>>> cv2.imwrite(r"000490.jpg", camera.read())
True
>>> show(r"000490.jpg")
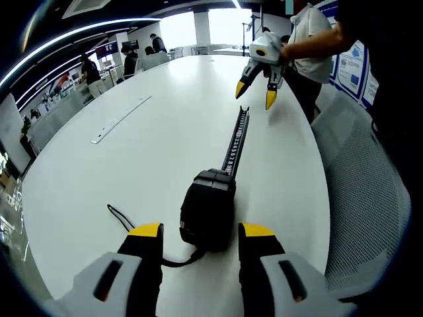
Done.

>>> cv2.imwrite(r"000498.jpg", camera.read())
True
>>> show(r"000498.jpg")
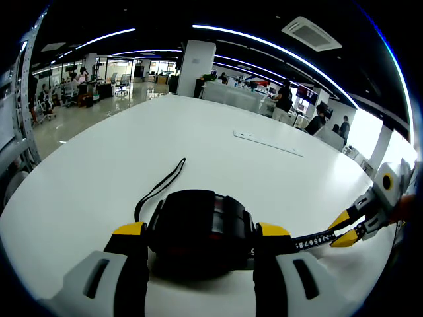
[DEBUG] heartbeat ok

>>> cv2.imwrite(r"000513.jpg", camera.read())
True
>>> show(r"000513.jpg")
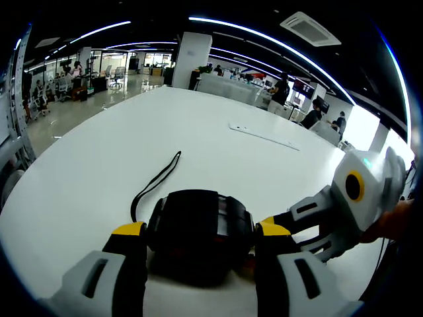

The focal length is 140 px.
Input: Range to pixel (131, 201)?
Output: Around 15.7 cm.
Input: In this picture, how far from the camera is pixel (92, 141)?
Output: Around 22.8 cm.
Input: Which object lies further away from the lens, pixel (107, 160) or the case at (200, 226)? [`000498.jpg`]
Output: Pixel (107, 160).
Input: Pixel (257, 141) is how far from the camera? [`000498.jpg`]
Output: Around 45.6 cm.
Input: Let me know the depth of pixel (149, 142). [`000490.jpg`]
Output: Around 29.4 cm.
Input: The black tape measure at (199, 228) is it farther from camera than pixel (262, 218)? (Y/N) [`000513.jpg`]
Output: N.
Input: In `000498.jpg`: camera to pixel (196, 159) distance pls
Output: Around 28.7 cm.
